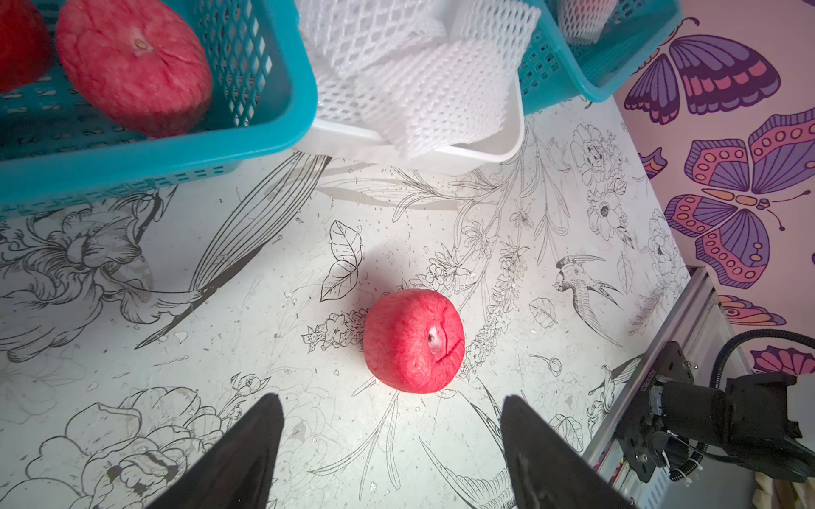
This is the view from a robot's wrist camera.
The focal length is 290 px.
How far is the bare red apple displaced sideways from the gripper fingers in millimeters?
12 mm right
Tell me the along-axis distance from the gripper's tips to the bare red apple.
A. 42 mm
B. 143 mm
C. 78 mm
C
